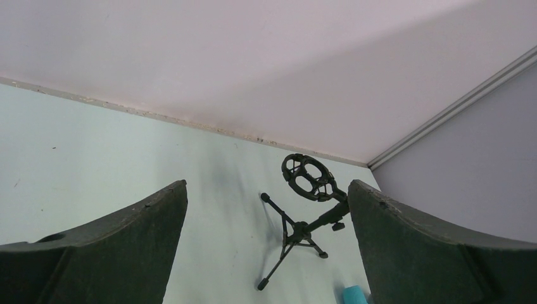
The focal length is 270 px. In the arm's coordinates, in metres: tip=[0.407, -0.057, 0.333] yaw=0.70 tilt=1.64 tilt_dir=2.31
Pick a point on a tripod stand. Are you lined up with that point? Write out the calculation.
Tripod stand: pixel (318, 194)
Where the gripper would land, going straight down: below the picture
Gap right in the picture ≈ 0.185 m
Gap up in the picture ≈ 0.156 m
Picture right, in the arm's axes = (cos(yaw), sin(yaw)) = (cos(0.70), sin(0.70)) = (0.765, 0.644)
Picture up, in the arm's axes = (-sin(yaw), cos(yaw)) = (-0.644, 0.765)
Move = gap right * picture right + gap up * picture up = 0.185 * (0.765, 0.644) + 0.156 * (-0.644, 0.765) = (0.041, 0.238) m
Target = tip + move = (0.407, -0.057) + (0.041, 0.238) = (0.448, 0.181) m
Length of the move = sqrt(0.041^2 + 0.238^2) = 0.242 m
Lined up (within 0.02 m)? 0.242 >= 0.02, so no
